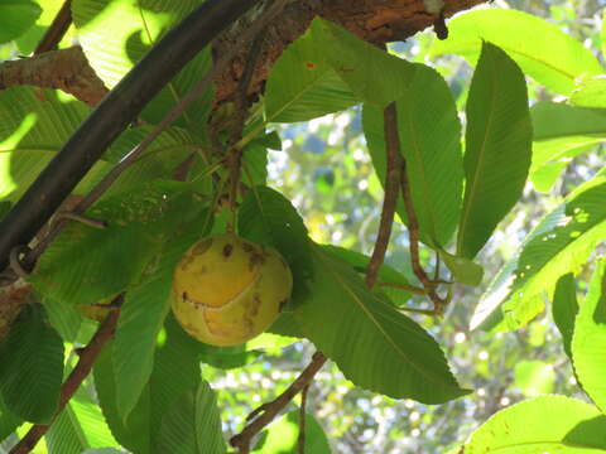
From the camera, how far is the point at (240, 247)? Answer: ~1.095 m
Could you estimate how far the green leaf @ (150, 308) is from the camera? Answer: ~1.095 m
Would the point at (552, 242) be farther from the viewpoint than the blurred leaf @ (493, 146)? Answer: yes
what depth is the thin twig @ (388, 193) at Answer: ~1.281 m
